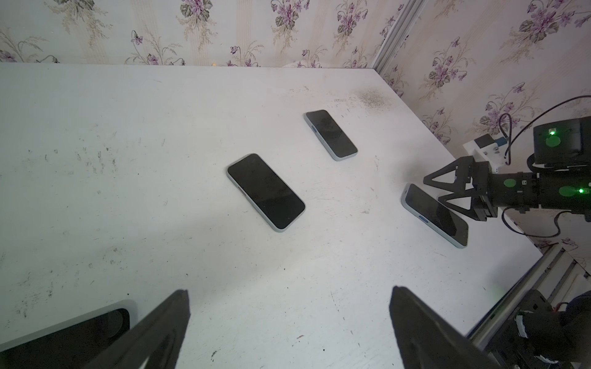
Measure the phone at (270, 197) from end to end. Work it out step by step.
Actual size: about 14.8 cm
Edges: (236, 161), (293, 221)
Size in the image = sqrt((293 - 236)^2 + (221 - 161)^2) = 83 px
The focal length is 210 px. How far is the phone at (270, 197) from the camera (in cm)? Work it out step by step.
Distance from the camera = focal length * actual size / size in the image = 210 * 14.8 / 83 = 37.4 cm
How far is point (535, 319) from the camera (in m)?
0.351
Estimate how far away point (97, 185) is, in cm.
31.1
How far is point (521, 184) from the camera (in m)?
0.344
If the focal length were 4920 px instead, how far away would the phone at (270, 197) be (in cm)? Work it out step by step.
Distance from the camera = focal length * actual size / size in the image = 4920 * 14.8 / 83 = 877.3 cm
